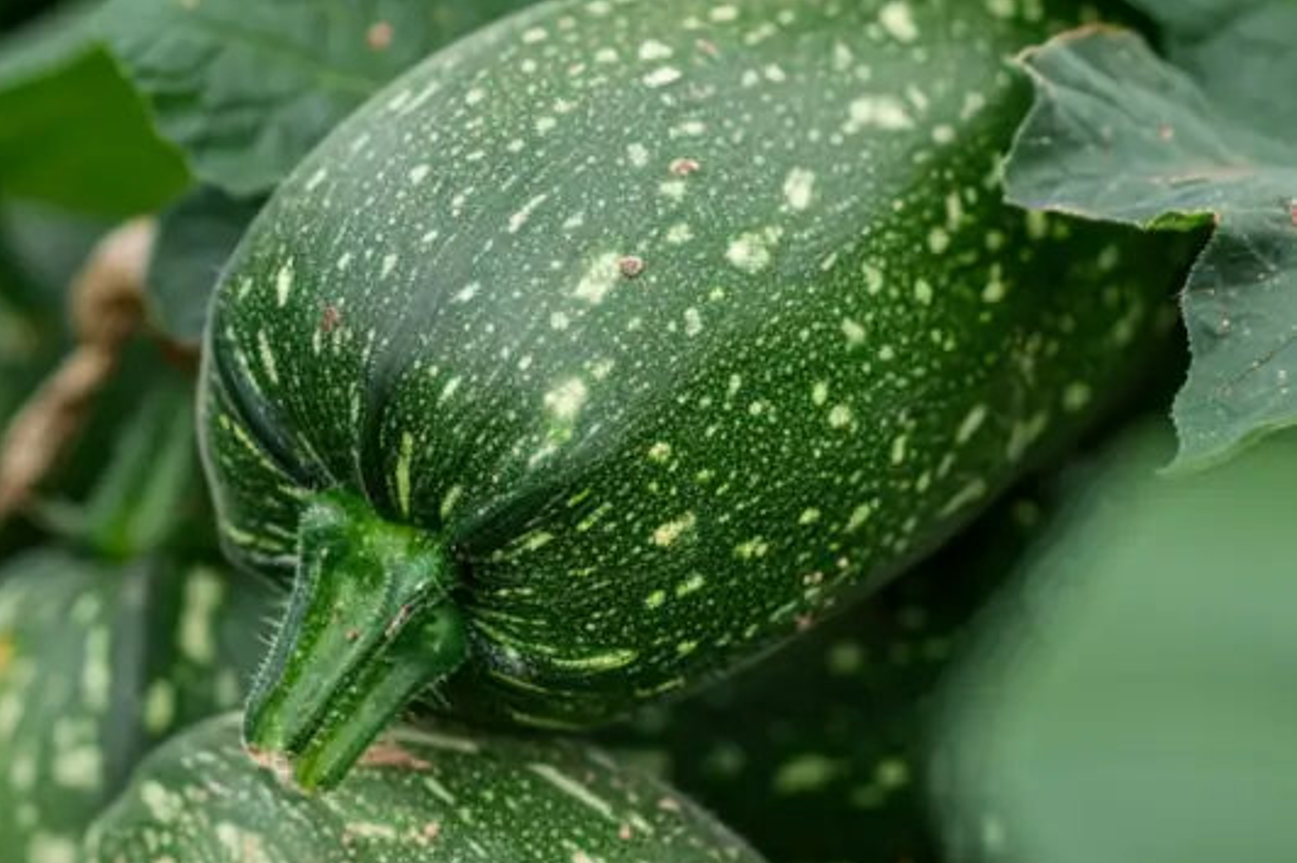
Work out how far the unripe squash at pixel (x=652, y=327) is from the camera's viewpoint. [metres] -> 0.672 m
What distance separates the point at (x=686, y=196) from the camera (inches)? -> 26.9 in
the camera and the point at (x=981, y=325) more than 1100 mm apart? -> No
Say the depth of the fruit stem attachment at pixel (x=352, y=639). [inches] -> 26.2 in
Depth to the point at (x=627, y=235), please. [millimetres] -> 677 mm
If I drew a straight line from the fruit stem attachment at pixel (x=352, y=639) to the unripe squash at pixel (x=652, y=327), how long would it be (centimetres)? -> 7.3 cm
